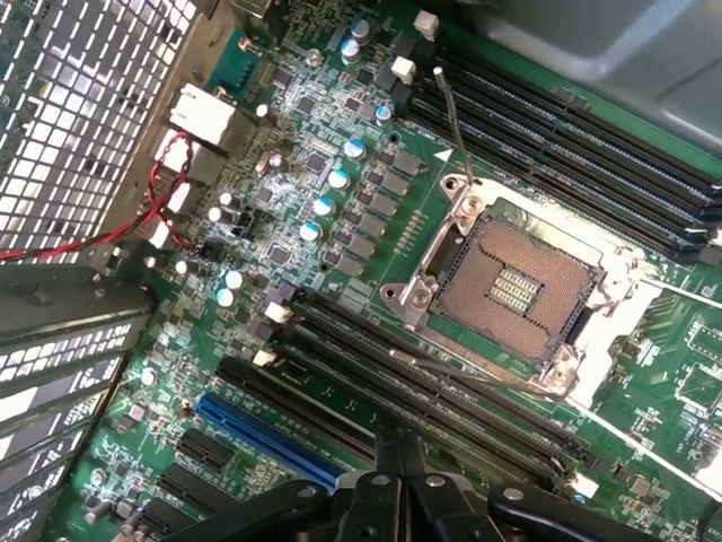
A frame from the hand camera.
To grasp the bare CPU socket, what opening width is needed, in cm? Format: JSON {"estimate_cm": 5.8}
